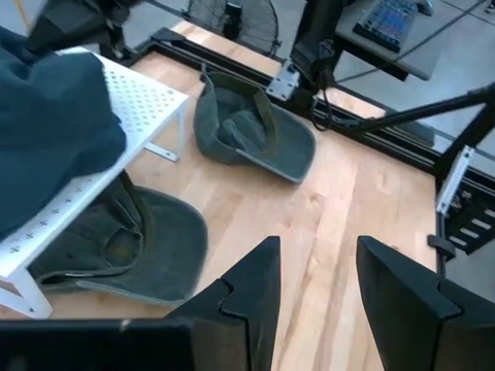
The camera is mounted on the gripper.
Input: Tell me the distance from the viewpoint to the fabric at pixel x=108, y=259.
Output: 44.0 centimeters
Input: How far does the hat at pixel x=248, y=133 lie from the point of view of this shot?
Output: 66.0 centimeters
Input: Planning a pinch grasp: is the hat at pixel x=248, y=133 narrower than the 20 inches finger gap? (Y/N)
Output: Y
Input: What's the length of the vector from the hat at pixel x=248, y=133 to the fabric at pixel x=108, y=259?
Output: 33.9 centimeters
